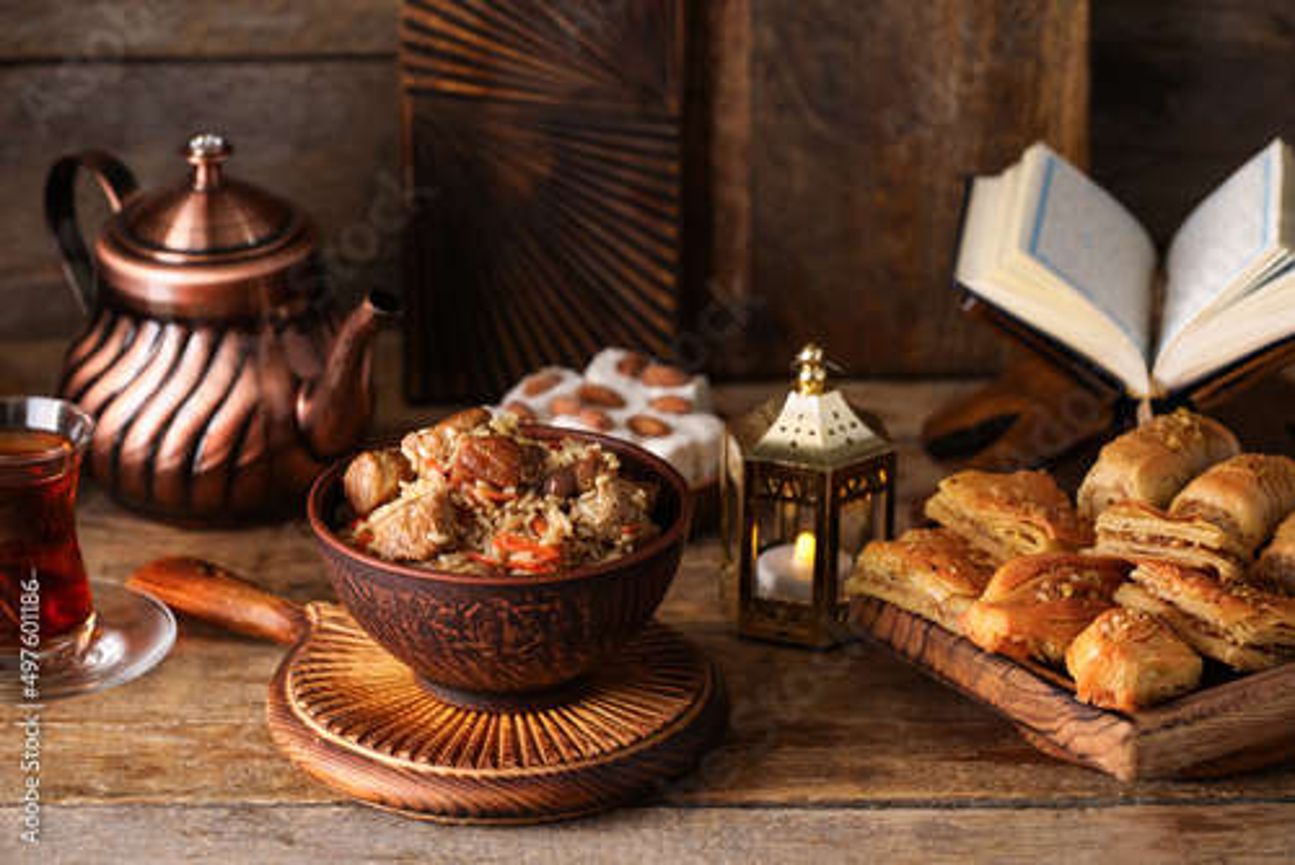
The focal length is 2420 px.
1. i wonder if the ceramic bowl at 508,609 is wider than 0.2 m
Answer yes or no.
No.
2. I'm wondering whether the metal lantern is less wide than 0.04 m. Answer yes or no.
No.
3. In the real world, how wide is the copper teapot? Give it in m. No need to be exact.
0.2 m.
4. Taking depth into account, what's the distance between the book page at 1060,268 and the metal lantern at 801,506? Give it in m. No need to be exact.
0.2 m.
